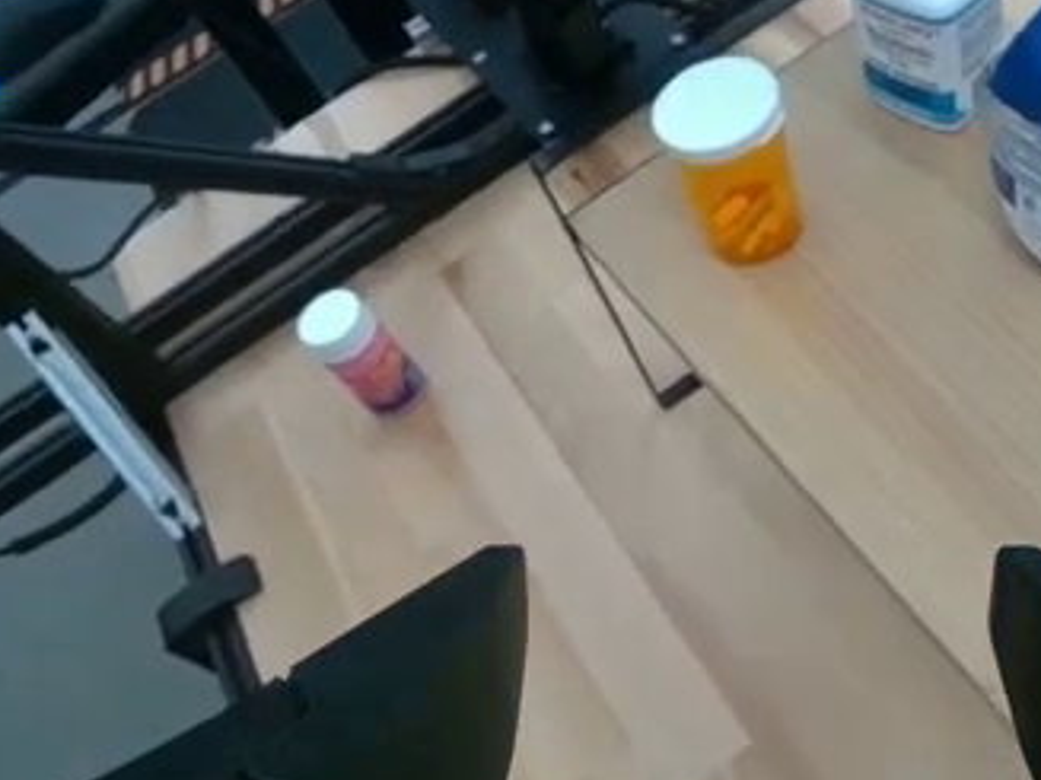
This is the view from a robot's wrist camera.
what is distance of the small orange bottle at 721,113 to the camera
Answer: 35.2 centimeters
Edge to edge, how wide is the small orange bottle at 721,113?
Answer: 3.8 centimeters
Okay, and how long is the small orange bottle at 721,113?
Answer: 7.5 centimeters
